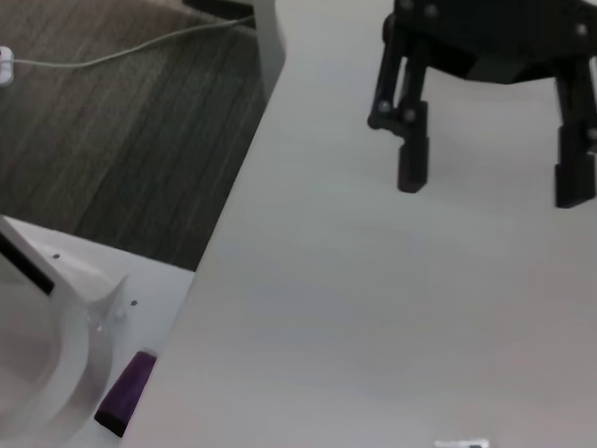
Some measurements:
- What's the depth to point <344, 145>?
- 34.9 cm
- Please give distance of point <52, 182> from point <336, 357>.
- 108.0 cm
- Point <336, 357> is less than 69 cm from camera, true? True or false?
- True
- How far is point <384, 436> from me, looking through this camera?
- 27.4 cm
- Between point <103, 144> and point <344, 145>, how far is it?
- 102.3 cm
